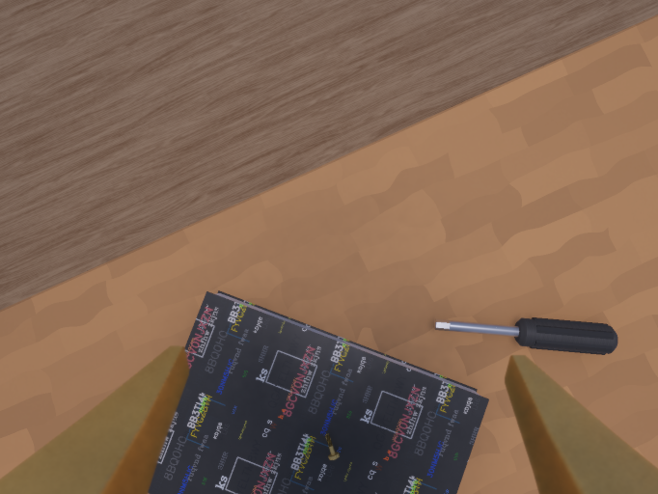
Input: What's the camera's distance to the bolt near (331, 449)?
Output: Around 31.0 cm.
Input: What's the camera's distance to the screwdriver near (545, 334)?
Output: Around 32.4 cm.
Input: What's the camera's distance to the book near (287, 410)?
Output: Around 31.8 cm.
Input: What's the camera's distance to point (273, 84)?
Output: Around 118.5 cm.
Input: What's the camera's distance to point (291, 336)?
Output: Around 32.1 cm.
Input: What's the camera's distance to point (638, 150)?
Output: Around 35.1 cm.
